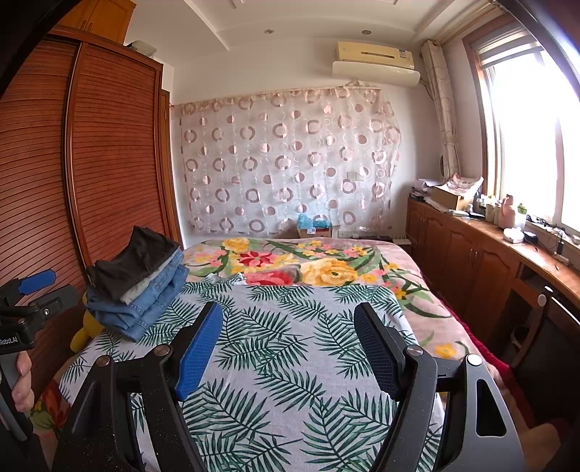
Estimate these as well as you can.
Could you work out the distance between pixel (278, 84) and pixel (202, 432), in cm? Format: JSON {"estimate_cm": 241}
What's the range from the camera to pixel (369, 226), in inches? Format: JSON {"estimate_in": 86}
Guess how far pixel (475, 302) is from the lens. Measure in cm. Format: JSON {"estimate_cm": 108}
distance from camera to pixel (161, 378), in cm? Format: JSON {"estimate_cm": 6}
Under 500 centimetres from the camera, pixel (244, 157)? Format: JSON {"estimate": true}
